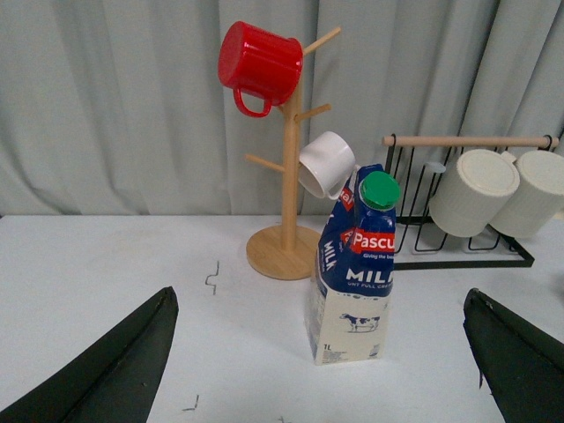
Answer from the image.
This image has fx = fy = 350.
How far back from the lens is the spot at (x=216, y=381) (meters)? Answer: 0.354 meters
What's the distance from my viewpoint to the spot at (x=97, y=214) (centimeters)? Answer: 61.9 centimeters
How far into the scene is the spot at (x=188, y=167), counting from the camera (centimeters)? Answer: 55.8 centimeters
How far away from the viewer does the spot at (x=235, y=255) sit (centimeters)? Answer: 53.5 centimeters
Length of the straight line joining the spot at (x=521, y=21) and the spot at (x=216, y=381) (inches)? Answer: 22.4 inches
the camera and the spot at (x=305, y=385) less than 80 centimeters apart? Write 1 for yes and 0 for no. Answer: 1
